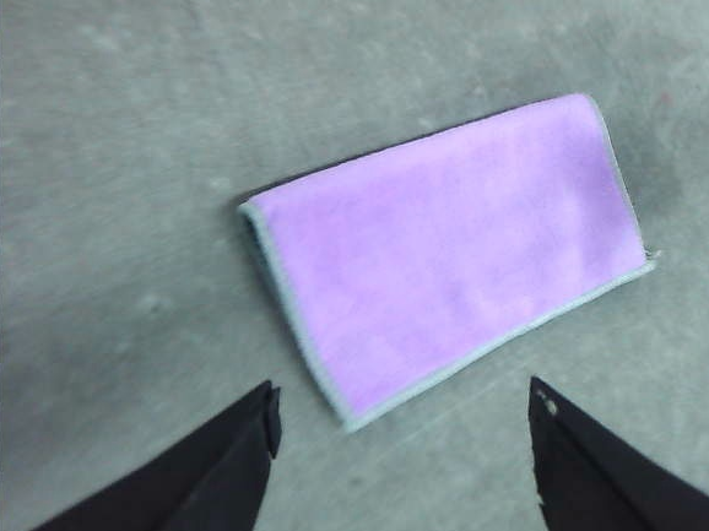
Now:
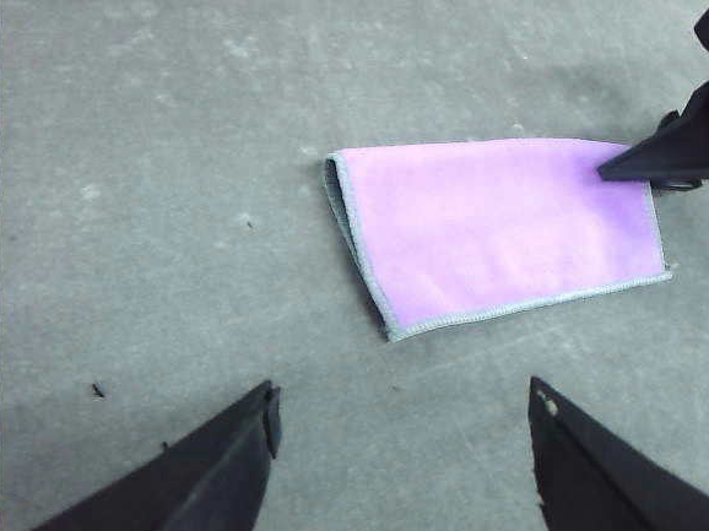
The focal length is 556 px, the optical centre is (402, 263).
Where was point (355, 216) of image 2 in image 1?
[286, 288]
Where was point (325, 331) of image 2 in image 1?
hidden
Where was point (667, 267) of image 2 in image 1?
[649, 257]
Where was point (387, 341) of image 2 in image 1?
[341, 428]
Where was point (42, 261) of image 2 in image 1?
out of view
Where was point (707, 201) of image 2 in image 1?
[699, 151]
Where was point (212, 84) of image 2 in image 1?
[76, 104]
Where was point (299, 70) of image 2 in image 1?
[194, 57]
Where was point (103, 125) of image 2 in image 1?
out of view
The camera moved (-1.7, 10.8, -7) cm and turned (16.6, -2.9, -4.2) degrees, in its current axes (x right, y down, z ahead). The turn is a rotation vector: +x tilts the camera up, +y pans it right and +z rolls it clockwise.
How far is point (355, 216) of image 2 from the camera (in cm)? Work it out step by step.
In image 1: (286, 288)
Lens distortion: small
Without the rotation = (286, 288) rotated by (-16.6, 2.9, 4.2) degrees = (302, 447)
Shift in y = 447 − 216 = 231 px
Pixels from centre = 447 − 263 = 184 px
Depth = (focal length × move down − pixels from centre × move ahead) / shift = (556 × 10.8 − 184 × (-7)) / 231 = (6004.8 − (-1288)) / 231 = 7292.8 / 231 = 31.6 cm
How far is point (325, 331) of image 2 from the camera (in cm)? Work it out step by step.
In image 1: hidden, so can't triangulate
Depth by eye ≈ 29.8 cm
